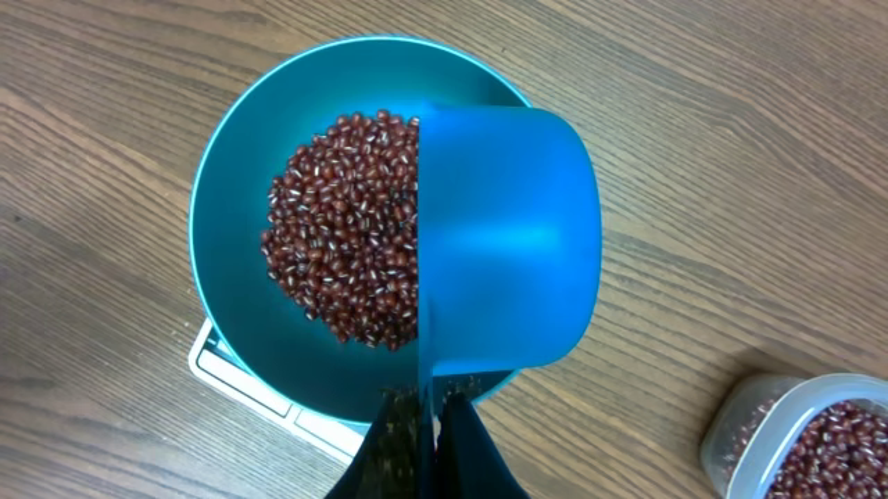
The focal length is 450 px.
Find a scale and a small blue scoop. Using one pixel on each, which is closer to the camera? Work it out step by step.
Scale: pixel (337, 437), depth ≈ 28.3 cm
Small blue scoop: pixel (509, 215), depth ≈ 8.7 cm
Compare the depths: 8.7 < 28.3
Answer: small blue scoop
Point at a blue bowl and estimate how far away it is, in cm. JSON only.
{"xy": [368, 74], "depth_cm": 21.1}
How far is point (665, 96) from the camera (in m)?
0.286
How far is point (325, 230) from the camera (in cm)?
23.3
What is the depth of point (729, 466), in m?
0.245
